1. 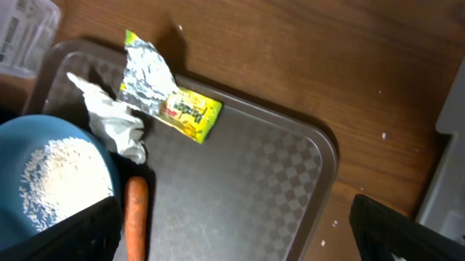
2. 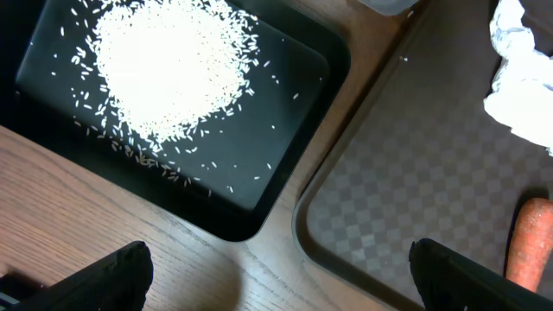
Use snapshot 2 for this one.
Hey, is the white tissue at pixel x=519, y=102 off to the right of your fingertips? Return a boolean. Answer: True
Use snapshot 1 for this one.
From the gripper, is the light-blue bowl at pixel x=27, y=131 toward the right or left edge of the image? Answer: left
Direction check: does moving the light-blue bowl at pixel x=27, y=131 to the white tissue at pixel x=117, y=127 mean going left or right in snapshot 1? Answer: right
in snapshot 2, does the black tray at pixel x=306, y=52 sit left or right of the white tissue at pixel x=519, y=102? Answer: left
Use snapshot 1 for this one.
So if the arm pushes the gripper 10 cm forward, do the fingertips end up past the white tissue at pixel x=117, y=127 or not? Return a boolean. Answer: False
